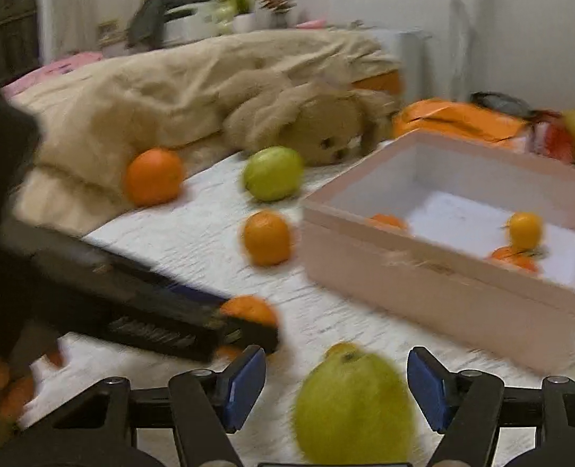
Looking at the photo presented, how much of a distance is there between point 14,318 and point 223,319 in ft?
0.33

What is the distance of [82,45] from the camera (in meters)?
2.64

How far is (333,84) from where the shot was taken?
1.425ft

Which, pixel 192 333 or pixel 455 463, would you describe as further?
pixel 192 333

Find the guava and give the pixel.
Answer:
(354, 407)

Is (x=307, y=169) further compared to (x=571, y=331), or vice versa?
(x=307, y=169)

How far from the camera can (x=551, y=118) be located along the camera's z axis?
1.36m

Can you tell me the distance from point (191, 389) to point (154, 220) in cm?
37.1

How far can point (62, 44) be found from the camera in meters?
2.50

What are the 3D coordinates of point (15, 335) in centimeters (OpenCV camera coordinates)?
(-11.4, 3.9, 13.2)

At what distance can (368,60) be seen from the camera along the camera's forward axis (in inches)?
33.61

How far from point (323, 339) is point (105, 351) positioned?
6.32 inches

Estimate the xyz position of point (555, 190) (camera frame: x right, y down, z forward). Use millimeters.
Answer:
(251, -45, 312)

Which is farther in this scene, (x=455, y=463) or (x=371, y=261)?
(x=371, y=261)

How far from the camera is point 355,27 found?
72.13 inches

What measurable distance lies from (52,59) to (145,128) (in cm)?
290.7

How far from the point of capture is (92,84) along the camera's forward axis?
0.45 metres

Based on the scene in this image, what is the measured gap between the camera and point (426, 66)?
5.874ft
